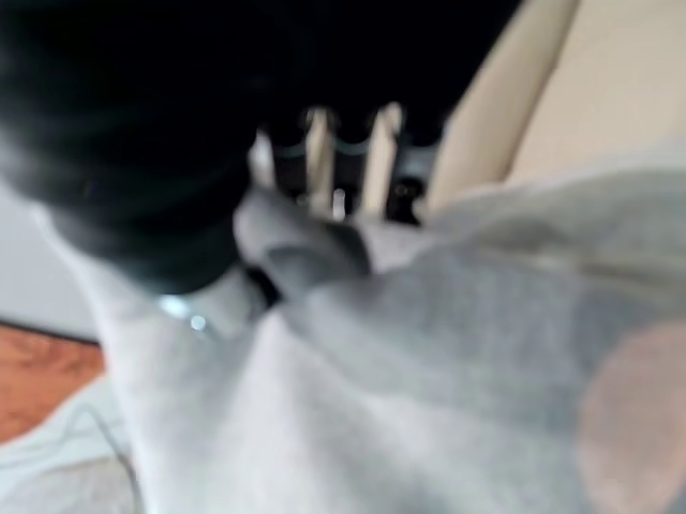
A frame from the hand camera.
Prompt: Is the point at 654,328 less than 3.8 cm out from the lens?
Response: No.

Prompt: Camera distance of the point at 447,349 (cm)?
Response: 9.1 cm.

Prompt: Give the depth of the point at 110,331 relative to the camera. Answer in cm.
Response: 10.7 cm.

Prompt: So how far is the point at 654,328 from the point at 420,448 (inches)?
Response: 2.6 in.

